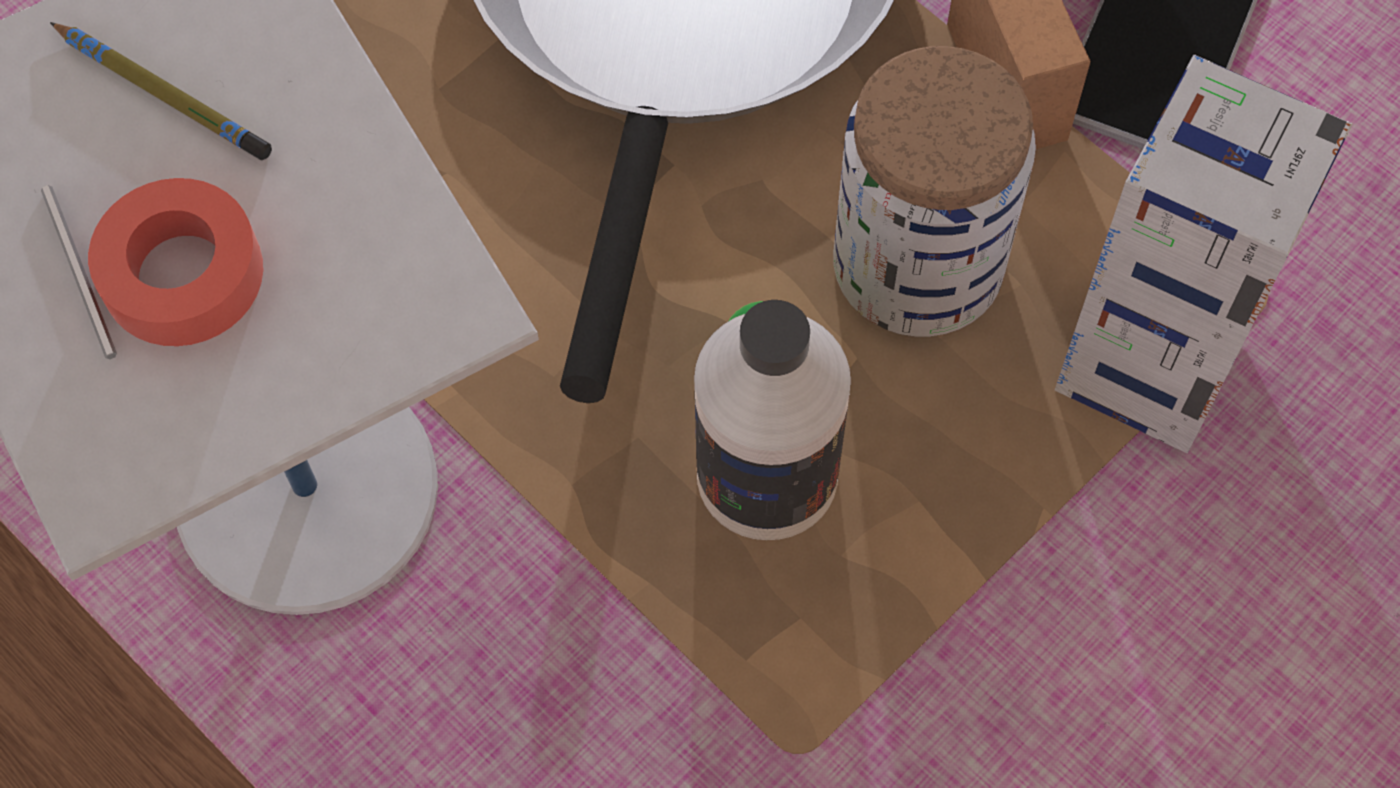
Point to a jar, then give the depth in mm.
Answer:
(932, 189), 947 mm

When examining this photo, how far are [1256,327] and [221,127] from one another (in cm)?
54.3

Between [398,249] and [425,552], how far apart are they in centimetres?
28.0

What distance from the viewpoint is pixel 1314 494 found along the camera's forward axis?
103.8cm

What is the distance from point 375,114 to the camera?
807 mm

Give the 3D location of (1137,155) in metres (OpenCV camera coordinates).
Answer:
(0.230, -0.126, 1.119)

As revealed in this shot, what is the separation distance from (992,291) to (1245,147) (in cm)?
20.1

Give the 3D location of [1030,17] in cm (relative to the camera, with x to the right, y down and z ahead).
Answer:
(16.5, -18.8, 106.3)

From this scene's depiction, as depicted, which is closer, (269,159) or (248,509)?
(269,159)

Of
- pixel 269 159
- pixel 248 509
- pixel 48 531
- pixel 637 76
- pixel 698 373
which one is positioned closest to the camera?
pixel 48 531

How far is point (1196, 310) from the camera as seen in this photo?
3.051 feet

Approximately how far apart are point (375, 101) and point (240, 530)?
29.7 cm

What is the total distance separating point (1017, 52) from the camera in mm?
1055

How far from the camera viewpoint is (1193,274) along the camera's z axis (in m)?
0.907

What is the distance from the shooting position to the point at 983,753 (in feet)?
3.234

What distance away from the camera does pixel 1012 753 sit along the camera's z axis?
0.985 meters

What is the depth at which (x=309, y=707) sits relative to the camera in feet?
3.273

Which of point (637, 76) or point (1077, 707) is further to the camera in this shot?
point (637, 76)
